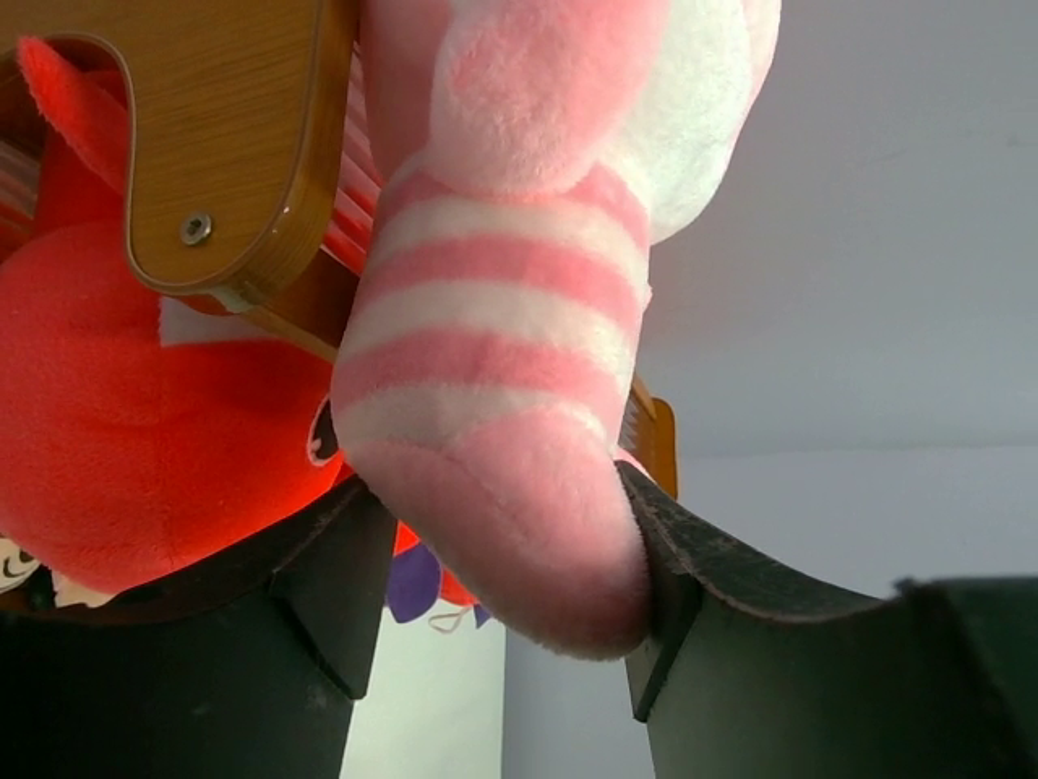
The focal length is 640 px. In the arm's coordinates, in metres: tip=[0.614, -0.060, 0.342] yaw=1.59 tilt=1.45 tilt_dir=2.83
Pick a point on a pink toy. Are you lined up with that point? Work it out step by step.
Pink toy: pixel (553, 137)
Where the gripper would land if it went straight down: (275, 487)
Gap right in the image: about -0.052 m (measured in the arm's xy plane; from this camera angle, the point appears right of the landing spot)
Gap up in the image: about 0.043 m
Image right, in the arm's axes = (cos(yaw), sin(yaw)) = (cos(1.59), sin(1.59)) = (-0.019, 1.000)
Image up, in the arm's axes = (-sin(yaw), cos(yaw)) = (-1.000, -0.019)
Move = gap right * image right + gap up * image up = -0.052 * (-0.019, 1.000) + 0.043 * (-1.000, -0.019) = (-0.042, -0.053) m
Target = tip + move = (0.614, -0.060) + (-0.042, -0.053) = (0.572, -0.113) m
Distance to move = sqrt((-0.042)^2 + (-0.053)^2) = 0.068 m
Lined up (within 0.02 m)? 0.068 >= 0.02, so no
